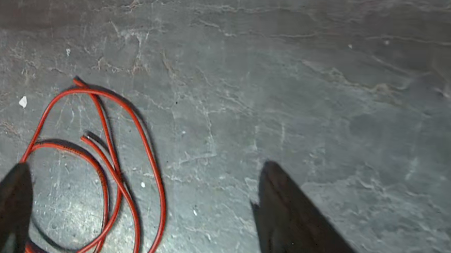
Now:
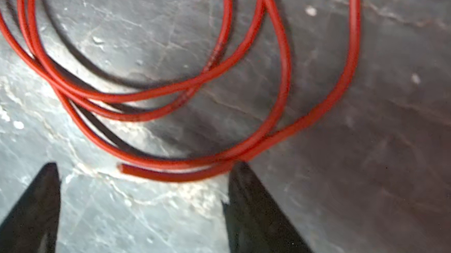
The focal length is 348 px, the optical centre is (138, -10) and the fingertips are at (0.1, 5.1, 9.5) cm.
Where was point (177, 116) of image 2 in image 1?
out of view
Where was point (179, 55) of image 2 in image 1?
[90, 226]
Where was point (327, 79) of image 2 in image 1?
[156, 222]
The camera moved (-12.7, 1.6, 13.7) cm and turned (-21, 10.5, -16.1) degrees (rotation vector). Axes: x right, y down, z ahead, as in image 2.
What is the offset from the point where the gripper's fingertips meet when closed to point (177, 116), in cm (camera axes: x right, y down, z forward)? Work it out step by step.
Match in image 1: out of view, so can't triangulate
Estimated depth: about 13.6 cm
Right of the camera: about 1.5 cm
Down from the camera: about 4.6 cm
From the fingertips = (right, down, depth) - fingertips = (1.5, 4.6, 13.6) - (0.1, 5.1, 9.5) = (1.4, -0.5, 4.1) cm
If I closed now, would that point be between the fingertips? no
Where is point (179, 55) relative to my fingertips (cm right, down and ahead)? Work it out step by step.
Match in image 1: (90, 226)
Lens distortion: small
Corrected for the turn = (90, 226) rotated by (21, -10.5, 16.1) degrees = (-7, 52)
Disparity in x = -7 - 179 = -186 px
Pixels from centre = -7 - 138 = -145 px
Depth = (focal length * move right - pixels from centre * move ahead) / disparity = (348 * (-12.7) - (-145) * 13.7) / (-186) = (-4419.6 - (-1986.5)) / (-186) = -2433.1 / (-186) = 13.1 cm
Right of the camera: about 1.5 cm
Down from the camera: about 2.3 cm
From the fingertips = (right, down, depth) - fingertips = (1.5, 2.3, 13.1) - (0.1, 5.1, 9.5) = (1.4, -2.8, 3.6) cm
If I closed now, would that point be between the fingertips? no
